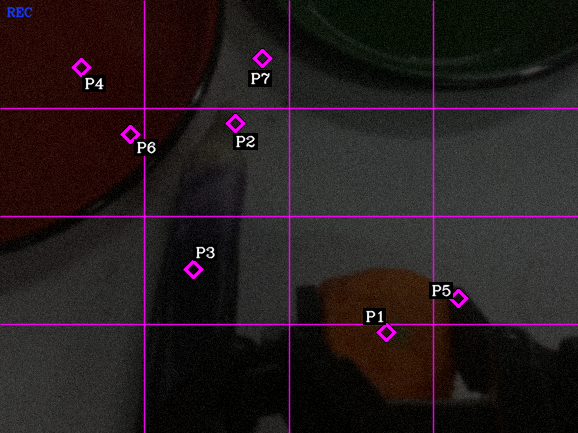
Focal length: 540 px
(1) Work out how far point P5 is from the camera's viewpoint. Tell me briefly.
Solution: Depth: 16.5 centimeters.
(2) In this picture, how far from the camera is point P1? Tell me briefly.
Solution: Close to 15.5 centimeters.
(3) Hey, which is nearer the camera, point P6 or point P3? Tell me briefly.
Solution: point P3
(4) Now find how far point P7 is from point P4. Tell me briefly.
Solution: approx 9.1 centimeters
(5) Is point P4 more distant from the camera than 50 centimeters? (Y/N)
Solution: N
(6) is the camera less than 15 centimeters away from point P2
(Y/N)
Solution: N
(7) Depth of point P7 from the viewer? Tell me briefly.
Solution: Maybe 28.4 centimeters.
